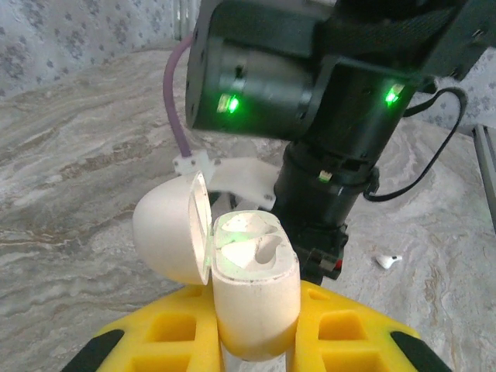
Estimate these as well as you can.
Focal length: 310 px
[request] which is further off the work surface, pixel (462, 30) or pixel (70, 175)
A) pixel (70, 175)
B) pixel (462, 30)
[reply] B
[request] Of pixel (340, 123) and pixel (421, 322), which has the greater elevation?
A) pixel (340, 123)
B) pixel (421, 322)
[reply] A
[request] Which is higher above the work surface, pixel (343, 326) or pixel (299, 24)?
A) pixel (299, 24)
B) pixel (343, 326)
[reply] A
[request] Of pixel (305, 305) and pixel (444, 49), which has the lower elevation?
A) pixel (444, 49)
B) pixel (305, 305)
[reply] B
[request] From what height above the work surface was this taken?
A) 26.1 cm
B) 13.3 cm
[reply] A
